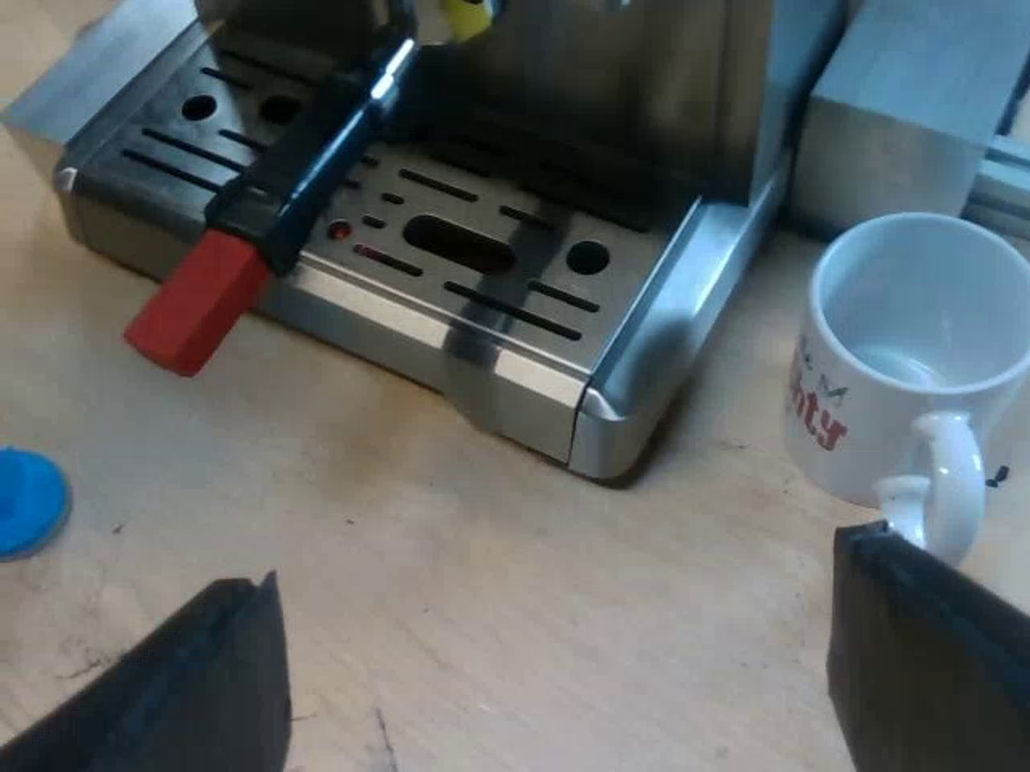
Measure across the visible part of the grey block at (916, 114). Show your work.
Real size ≈ 7.6 cm
Endpoints: (822, 73), (987, 145)
Apparent size = sqrt((987 - 822)^2 + (145 - 73)^2) = 180 px
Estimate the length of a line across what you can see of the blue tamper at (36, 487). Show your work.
Real size ≈ 4.6 cm
Endpoints: (36, 452), (36, 552)
Apparent size = 552 - 452 = 100 px
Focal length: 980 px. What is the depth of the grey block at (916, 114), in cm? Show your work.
Distance from the camera = focal length * real size / apparent size = 980 * 7.6 / 180 = 41.4 cm
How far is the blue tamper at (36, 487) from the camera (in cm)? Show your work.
Distance from the camera = focal length * real size / apparent size = 980 * 4.6 / 100 = 45.1 cm
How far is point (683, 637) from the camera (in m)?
0.394
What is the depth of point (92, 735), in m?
0.073
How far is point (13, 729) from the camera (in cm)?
40.1
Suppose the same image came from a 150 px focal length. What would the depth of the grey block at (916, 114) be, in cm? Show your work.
Distance from the camera = focal length * real size / apparent size = 150 * 7.6 / 180 = 6.3 cm
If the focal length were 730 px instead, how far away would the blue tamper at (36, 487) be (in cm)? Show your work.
Distance from the camera = focal length * real size / apparent size = 730 * 4.6 / 100 = 33.6 cm
